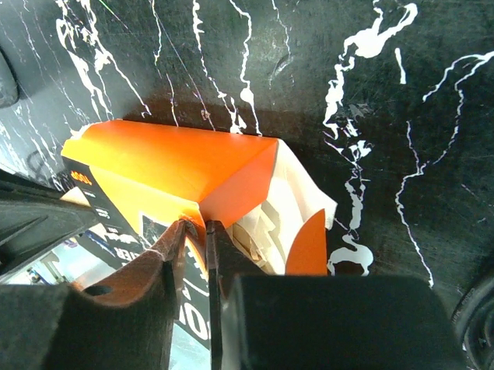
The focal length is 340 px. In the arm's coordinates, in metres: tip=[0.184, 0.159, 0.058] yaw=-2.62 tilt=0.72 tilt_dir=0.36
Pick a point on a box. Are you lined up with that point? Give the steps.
Box: at (158, 173)
Where the gripper would land if lowered straight down: (195, 226)
Error right in the picture ≈ -0.025 m
Error up in the picture ≈ 0.014 m
Picture right, in the arm's axes = (cos(yaw), sin(yaw)) = (cos(-2.62), sin(-2.62)) = (-0.867, -0.498)
Picture up, in the arm's axes = (-sin(yaw), cos(yaw)) = (0.498, -0.867)
Move = error right * picture right + error up * picture up = -0.025 * (-0.867, -0.498) + 0.014 * (0.498, -0.867) = (0.029, 0.000) m
Target = tip + move = (0.184, 0.159) + (0.029, 0.000) = (0.213, 0.159) m
Length of the move = sqrt(0.029^2 + 0.000^2) = 0.029 m
Lined up (within 0.02 m)? 0.029 >= 0.02, so no
